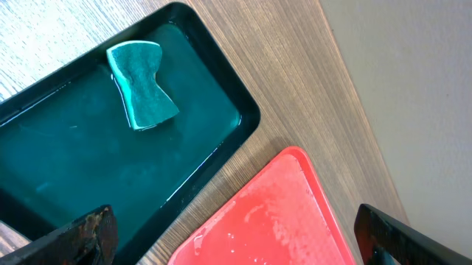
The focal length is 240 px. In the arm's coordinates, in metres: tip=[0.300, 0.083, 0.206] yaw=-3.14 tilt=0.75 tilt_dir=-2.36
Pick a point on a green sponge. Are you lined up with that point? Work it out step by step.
Green sponge: at (135, 55)
Where the gripper would land if lowered vertically: (132, 167)
Offset right in the image ≈ -0.008 m
Offset up in the image ≈ 0.118 m
Image right, in the arm's axes = (cos(yaw), sin(yaw)) = (cos(-3.14), sin(-3.14)) = (-1.000, -0.002)
Image up, in the arm's axes = (-sin(yaw), cos(yaw)) = (0.002, -1.000)
Move = offset right * image right + offset up * image up = -0.008 * (-1.000, -0.002) + 0.118 * (0.002, -1.000) = (0.008, -0.118) m
New position = tip + move = (0.300, 0.083) + (0.008, -0.118) = (0.308, -0.035) m
Length of the move = sqrt(0.008^2 + (-0.118)^2) = 0.118 m
Lined up (within 0.02 m)? 0.118 >= 0.02, so no
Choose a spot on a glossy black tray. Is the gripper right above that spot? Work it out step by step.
Glossy black tray: at (81, 164)
Where the gripper would land if lowered vertically: (132, 167)
Offset right in the image ≈ -0.050 m
Offset up in the image ≈ 0.005 m
Image right, in the arm's axes = (cos(yaw), sin(yaw)) = (cos(-3.14), sin(-3.14)) = (-1.000, -0.002)
Image up, in the arm's axes = (-sin(yaw), cos(yaw)) = (0.002, -1.000)
Move = offset right * image right + offset up * image up = -0.050 * (-1.000, -0.002) + 0.005 * (0.002, -1.000) = (0.050, -0.005) m
New position = tip + move = (0.300, 0.083) + (0.050, -0.005) = (0.350, 0.078) m
Length of the move = sqrt(0.050^2 + (-0.005)^2) = 0.050 m
Lined up (within 0.02 m)? 0.050 >= 0.02, so no
